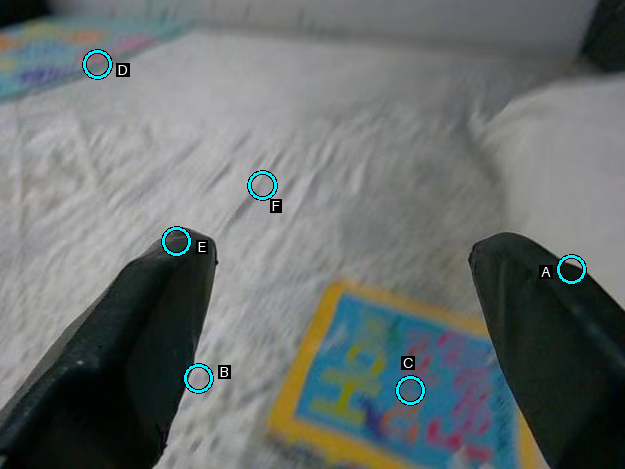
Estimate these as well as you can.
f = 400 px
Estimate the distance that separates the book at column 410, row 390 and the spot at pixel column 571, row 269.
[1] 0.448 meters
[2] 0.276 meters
2
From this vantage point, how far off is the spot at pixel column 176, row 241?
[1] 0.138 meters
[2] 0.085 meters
2
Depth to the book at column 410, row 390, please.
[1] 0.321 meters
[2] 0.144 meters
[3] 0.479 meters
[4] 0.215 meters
1
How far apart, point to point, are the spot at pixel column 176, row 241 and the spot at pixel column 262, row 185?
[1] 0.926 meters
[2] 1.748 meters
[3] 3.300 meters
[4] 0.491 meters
4
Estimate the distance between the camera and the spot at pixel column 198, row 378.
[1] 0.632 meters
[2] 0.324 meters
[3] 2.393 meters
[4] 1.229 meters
2
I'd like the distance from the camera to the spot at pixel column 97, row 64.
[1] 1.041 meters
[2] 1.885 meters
1
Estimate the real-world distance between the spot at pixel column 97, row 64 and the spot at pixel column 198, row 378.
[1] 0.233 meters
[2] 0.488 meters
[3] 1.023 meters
3
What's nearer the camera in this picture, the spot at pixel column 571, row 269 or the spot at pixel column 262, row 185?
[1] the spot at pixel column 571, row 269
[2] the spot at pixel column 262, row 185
1
